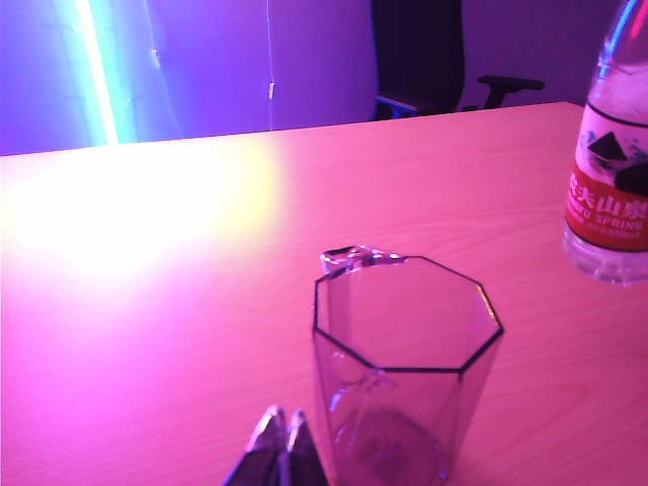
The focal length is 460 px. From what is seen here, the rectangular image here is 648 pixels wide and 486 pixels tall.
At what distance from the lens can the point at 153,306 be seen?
35.4 cm

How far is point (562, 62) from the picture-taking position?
7.769ft

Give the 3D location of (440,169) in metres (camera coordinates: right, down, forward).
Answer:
(0.145, -0.100, 0.614)

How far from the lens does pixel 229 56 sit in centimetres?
173.9

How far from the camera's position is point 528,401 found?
0.285 meters

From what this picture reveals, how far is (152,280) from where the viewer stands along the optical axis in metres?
0.383

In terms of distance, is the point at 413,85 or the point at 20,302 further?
the point at 413,85

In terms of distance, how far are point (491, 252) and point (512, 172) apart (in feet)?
0.720

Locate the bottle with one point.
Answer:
[613, 193]

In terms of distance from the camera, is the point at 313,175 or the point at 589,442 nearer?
the point at 589,442

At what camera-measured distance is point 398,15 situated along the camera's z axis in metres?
1.549

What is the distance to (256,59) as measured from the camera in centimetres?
177.8

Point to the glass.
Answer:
(405, 366)

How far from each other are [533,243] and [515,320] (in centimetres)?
13.0

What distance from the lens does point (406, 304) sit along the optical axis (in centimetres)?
24.2

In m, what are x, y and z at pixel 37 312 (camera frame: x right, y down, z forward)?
(-0.220, 0.051, 0.345)

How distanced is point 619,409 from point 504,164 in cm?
41.7

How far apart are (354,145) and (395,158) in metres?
0.075
